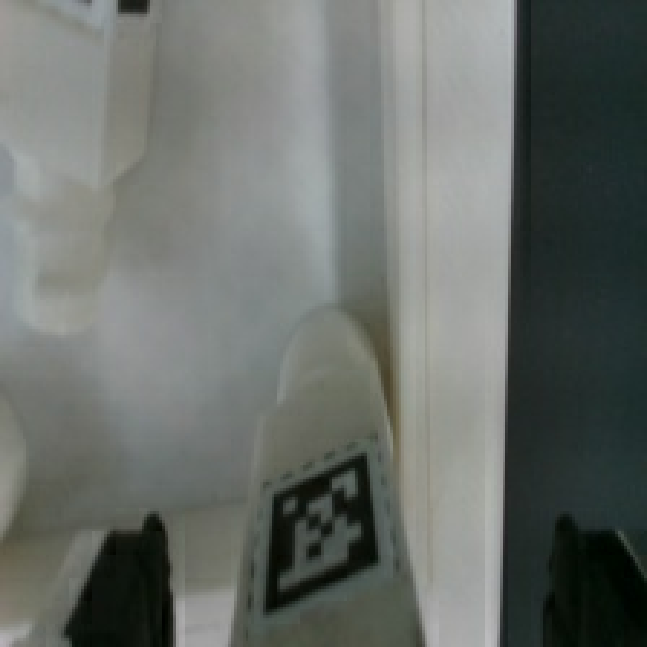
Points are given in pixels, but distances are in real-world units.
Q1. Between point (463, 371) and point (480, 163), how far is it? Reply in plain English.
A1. I'd say 3.0 cm.

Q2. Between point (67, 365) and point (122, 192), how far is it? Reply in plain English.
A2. I'd say 3.6 cm.

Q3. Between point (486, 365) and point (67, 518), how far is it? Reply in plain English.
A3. I'd say 13.4 cm.

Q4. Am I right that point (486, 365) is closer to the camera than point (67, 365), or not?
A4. Yes.

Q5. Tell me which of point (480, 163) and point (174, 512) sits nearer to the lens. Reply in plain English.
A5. Point (480, 163) is nearer the lens.

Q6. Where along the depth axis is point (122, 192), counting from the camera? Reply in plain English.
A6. It's 13.1 cm away.

